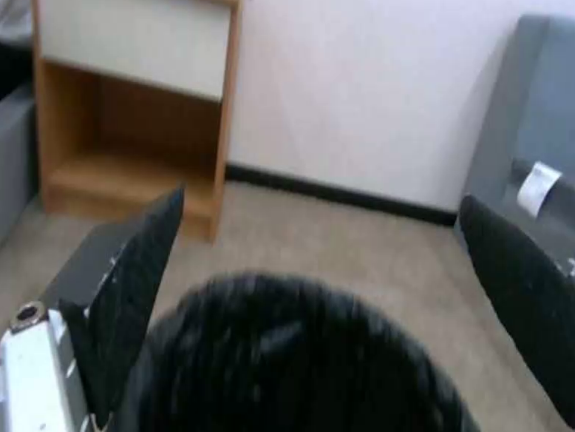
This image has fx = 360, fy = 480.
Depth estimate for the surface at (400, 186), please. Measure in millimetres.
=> About 1263 millimetres from the camera.
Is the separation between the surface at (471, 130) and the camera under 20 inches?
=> no
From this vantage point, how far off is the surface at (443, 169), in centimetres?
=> 125.7 centimetres or so.
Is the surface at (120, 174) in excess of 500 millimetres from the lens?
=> yes
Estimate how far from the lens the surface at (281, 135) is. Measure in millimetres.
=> Around 1172 millimetres.
